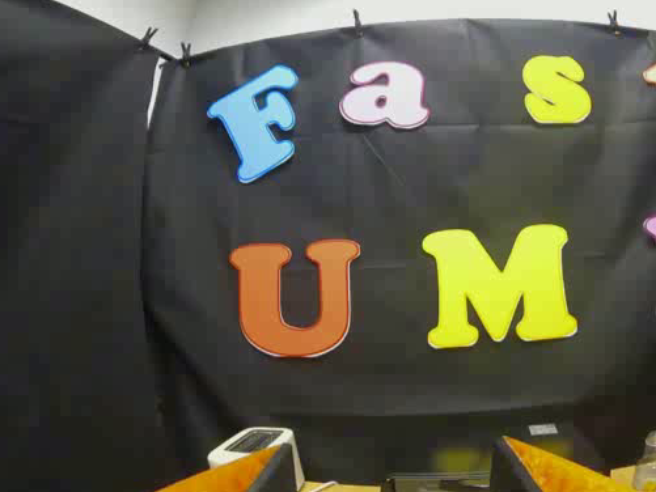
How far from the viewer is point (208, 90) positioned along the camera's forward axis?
1.058 metres

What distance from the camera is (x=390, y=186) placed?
3.009 feet

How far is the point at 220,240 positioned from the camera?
98.2 cm

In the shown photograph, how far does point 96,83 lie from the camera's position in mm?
856

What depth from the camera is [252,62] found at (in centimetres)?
104.7

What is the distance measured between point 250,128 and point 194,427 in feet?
2.801

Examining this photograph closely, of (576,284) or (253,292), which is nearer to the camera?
(576,284)

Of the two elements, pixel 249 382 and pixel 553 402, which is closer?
pixel 553 402

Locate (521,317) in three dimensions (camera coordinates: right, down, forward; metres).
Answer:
(0.396, 0.167, 0.783)

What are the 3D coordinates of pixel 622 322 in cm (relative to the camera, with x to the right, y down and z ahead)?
(61.0, 18.0, 70.4)

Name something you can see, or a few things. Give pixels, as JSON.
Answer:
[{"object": "white appliance", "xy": [252, 442]}]

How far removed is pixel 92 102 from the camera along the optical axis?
33.39 inches

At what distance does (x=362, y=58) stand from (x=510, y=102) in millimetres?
400

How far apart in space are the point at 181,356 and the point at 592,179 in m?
1.063

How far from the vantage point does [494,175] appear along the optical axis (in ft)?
2.810

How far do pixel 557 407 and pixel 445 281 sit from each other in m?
0.395

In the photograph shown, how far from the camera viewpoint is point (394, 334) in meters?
0.860

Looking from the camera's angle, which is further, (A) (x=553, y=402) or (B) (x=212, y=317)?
(B) (x=212, y=317)
